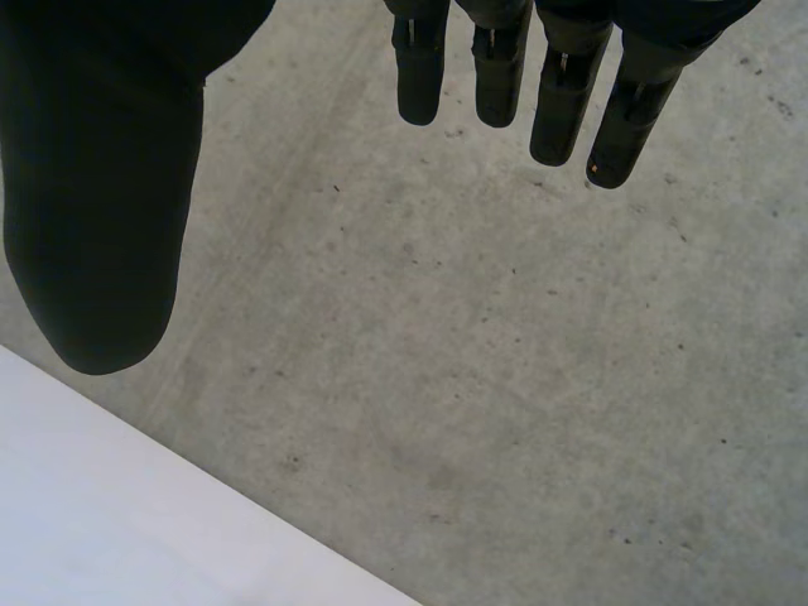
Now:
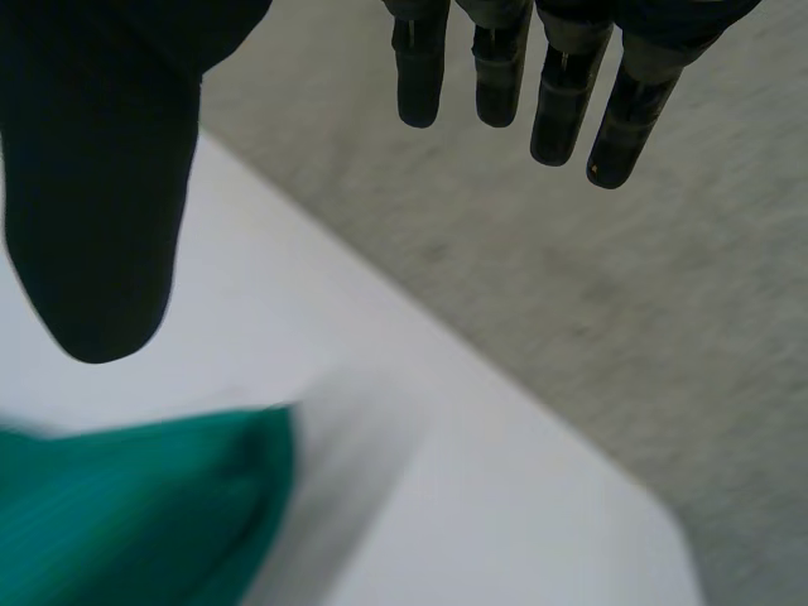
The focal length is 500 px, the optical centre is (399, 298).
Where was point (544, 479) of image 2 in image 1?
out of view
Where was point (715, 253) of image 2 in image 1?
[524, 431]
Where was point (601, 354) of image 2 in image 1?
[455, 535]
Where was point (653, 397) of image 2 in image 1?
[507, 567]
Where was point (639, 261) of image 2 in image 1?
[469, 447]
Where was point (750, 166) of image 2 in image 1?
[531, 361]
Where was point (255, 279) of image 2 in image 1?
[105, 538]
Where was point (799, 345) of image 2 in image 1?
[602, 497]
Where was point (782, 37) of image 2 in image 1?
[527, 271]
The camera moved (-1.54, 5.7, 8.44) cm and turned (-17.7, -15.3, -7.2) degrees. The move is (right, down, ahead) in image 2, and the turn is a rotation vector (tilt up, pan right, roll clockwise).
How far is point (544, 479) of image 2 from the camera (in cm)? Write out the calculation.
In image 1: out of view, so can't triangulate
Depth ≈ 51.3 cm
